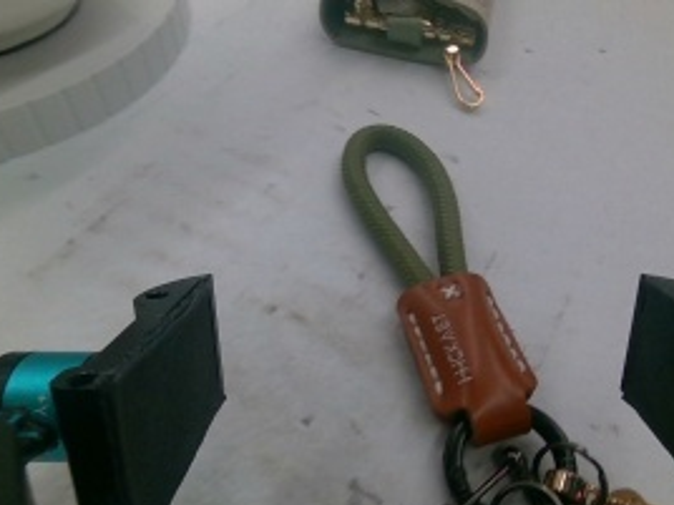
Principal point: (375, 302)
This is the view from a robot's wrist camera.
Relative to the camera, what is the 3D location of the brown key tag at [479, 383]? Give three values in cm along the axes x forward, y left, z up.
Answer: (11.6, -2.2, -1.7)
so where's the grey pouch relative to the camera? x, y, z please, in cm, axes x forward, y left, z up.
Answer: (19.6, -1.1, 9.8)
